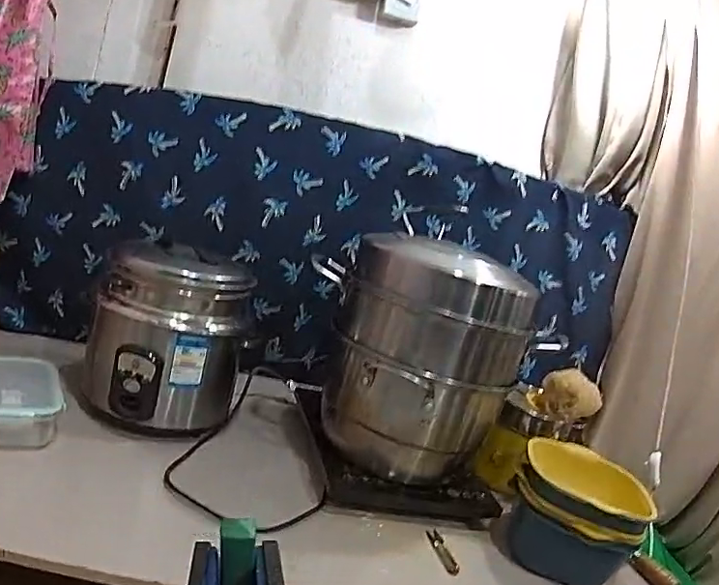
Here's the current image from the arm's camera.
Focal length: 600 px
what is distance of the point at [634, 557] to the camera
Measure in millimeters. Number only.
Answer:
871
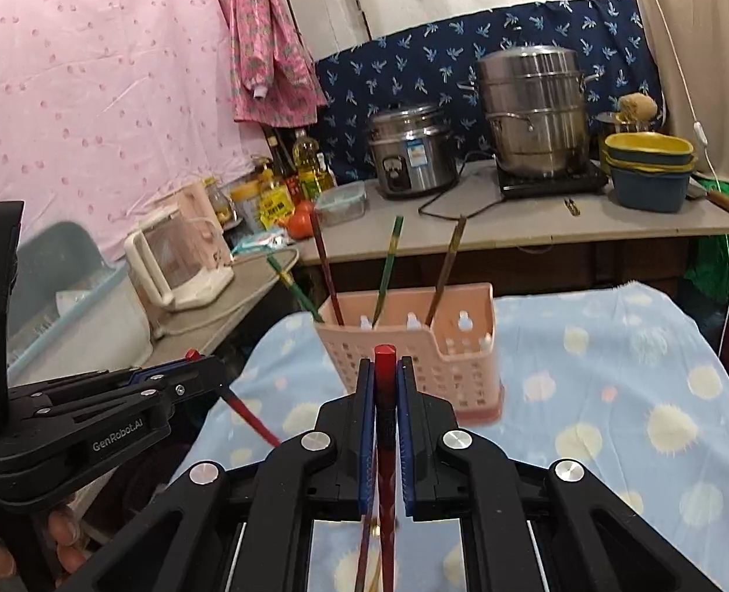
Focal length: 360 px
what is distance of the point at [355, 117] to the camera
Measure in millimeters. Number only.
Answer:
1225
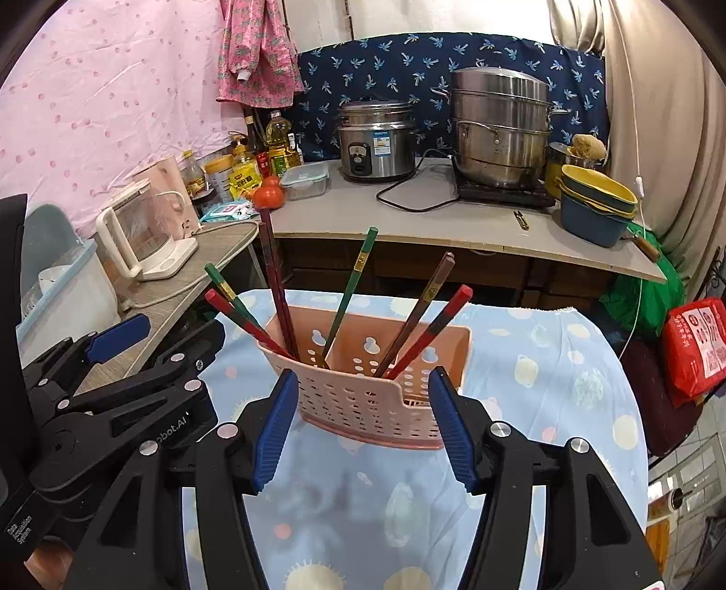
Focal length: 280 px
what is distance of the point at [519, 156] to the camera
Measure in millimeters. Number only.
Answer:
585
